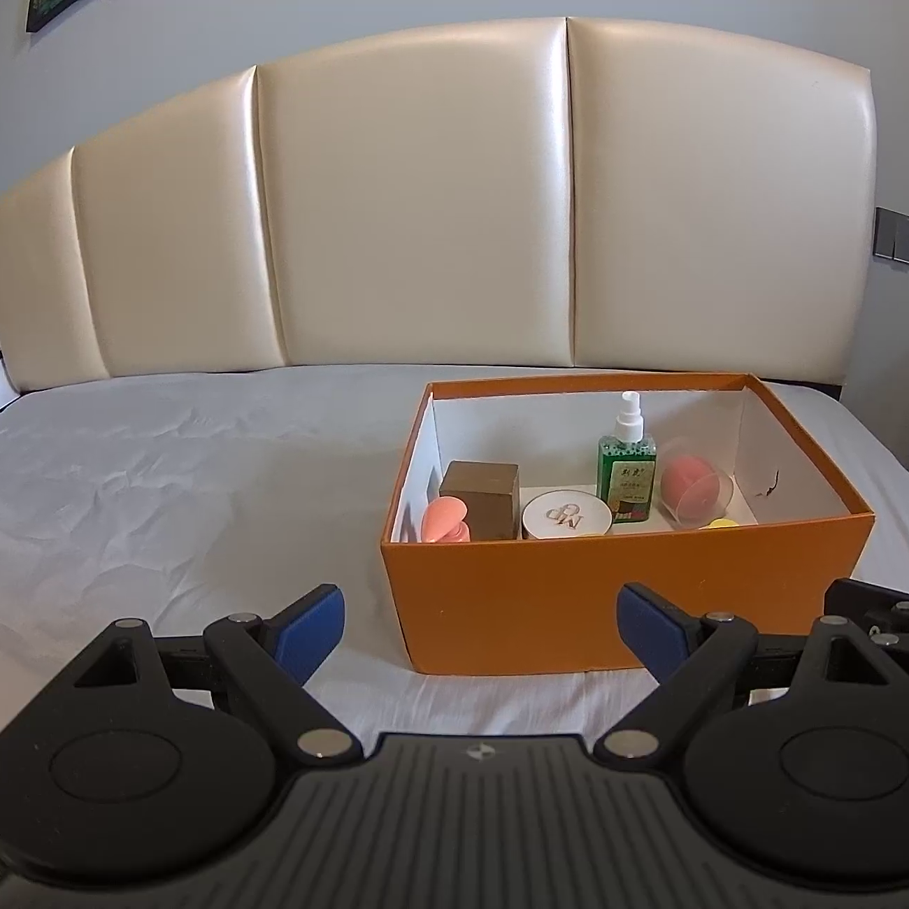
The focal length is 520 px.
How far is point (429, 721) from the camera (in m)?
0.287
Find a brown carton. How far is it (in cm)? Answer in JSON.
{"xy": [485, 490], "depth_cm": 39.1}
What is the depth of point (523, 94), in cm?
54.1
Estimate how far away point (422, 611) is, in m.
0.284
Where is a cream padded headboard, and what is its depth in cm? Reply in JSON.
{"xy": [422, 210], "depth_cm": 64.6}
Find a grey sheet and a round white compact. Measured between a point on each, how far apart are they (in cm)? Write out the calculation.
Grey sheet: pixel (129, 504), depth ≈ 50.0 cm
Round white compact: pixel (567, 514), depth ≈ 40.5 cm
Offset in the image plane ≈ 47.0 cm
Depth offset = 50.0 - 40.5 = 9.5 cm
Straight-line distance = √(offset in the image plane² + depth offset²) = √(47.0² + 9.5²) = 48.0 cm
